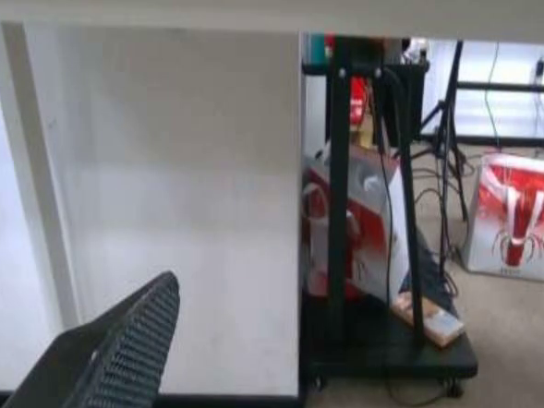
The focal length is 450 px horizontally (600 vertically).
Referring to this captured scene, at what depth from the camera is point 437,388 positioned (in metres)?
1.029

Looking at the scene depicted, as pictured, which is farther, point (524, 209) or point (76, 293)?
point (524, 209)

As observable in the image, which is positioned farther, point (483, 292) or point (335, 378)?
point (483, 292)

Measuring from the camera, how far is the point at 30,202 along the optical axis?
81.3 centimetres

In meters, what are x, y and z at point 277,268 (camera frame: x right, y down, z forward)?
(0.016, 0.097, 0.882)

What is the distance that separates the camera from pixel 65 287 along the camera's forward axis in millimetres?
861

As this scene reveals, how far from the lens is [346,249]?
3.669ft

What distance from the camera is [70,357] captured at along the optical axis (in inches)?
3.42

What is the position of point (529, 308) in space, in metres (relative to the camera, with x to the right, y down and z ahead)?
(0.794, 0.242, 1.283)

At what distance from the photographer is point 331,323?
1.036 m

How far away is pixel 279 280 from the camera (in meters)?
0.887

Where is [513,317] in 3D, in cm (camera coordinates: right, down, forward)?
(72.4, 25.4, 125.0)

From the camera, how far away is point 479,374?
1.064 metres

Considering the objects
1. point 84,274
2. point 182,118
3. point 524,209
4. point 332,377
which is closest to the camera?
point 182,118

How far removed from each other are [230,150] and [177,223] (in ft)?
0.497

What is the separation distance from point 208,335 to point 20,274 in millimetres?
375

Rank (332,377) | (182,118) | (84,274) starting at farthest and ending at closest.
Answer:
(332,377)
(84,274)
(182,118)

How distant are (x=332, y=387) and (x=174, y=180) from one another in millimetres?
523

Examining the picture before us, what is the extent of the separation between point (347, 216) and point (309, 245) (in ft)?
0.439

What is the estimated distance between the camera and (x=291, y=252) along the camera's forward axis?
0.869 meters

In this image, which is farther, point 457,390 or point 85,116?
point 457,390

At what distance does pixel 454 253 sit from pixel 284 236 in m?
0.966

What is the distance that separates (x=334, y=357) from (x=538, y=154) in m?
2.349
